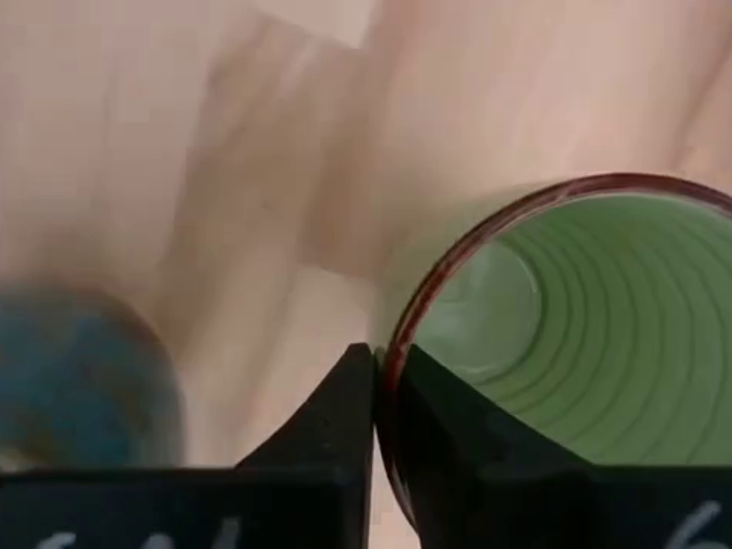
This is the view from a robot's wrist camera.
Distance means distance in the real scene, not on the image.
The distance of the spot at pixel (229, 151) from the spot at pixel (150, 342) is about 7.9 centimetres.
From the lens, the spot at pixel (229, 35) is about 16.2 centimetres away.
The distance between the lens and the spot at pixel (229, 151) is 17.3 centimetres.
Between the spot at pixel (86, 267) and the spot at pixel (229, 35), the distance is 9.6 centimetres.
